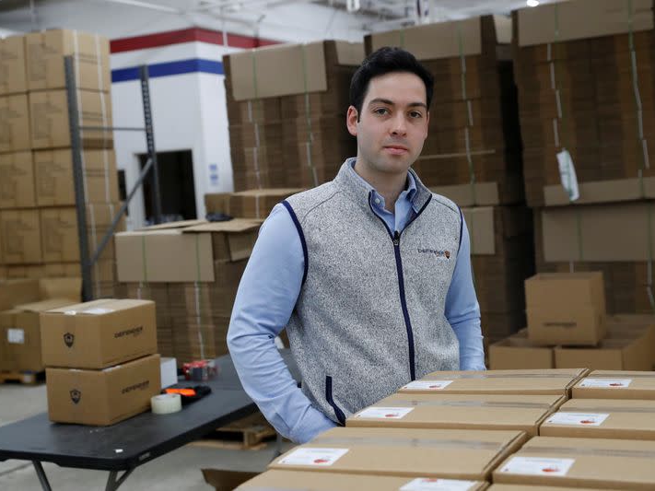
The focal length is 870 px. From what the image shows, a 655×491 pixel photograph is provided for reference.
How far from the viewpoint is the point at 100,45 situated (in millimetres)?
8210

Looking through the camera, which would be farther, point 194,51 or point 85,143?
point 194,51

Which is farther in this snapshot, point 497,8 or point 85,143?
point 497,8

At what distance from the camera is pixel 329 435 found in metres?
1.45

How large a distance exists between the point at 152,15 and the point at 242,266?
20.2ft

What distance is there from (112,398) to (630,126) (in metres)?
3.25

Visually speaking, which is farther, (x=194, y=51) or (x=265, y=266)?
(x=194, y=51)

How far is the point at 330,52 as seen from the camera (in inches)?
232

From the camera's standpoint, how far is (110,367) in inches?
137

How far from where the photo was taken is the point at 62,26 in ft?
37.0

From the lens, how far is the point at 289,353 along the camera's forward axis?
15.4ft

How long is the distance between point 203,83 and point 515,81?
6039 millimetres

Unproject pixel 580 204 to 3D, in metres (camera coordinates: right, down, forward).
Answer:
(1.52, -0.24, 5.20)

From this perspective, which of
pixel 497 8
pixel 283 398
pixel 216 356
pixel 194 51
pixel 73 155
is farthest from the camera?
pixel 497 8

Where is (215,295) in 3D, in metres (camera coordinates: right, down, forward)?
(-0.70, 0.31, 5.46)

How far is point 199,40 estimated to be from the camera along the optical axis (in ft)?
34.5

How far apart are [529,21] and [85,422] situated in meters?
3.37

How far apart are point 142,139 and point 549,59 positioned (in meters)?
6.81

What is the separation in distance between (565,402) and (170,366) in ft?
8.79

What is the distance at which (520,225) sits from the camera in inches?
230

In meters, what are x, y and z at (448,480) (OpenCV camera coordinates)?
(0.17, 0.32, 1.19)

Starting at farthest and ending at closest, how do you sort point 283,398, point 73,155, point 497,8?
point 497,8 → point 73,155 → point 283,398

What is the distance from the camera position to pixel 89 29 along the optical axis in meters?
11.1
